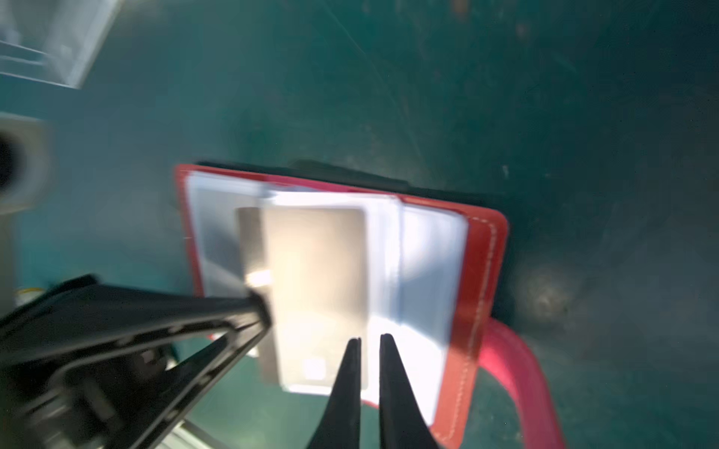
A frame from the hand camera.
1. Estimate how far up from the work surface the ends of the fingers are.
The drop is 0.024 meters.
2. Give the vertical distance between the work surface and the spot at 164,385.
Its height is 0.052 meters.
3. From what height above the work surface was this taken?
The camera is at 0.096 meters.
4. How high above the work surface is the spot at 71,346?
It's 0.070 meters up.
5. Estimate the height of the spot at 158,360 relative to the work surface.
It's 0.048 meters up.
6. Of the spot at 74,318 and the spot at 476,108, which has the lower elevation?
The spot at 476,108 is lower.
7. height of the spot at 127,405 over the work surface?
Its height is 0.062 meters.
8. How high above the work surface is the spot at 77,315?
It's 0.064 meters up.
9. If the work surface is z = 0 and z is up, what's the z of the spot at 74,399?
Its height is 0.073 meters.
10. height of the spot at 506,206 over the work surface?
It's 0.000 meters up.
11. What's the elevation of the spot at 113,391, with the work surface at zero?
Its height is 0.064 meters.
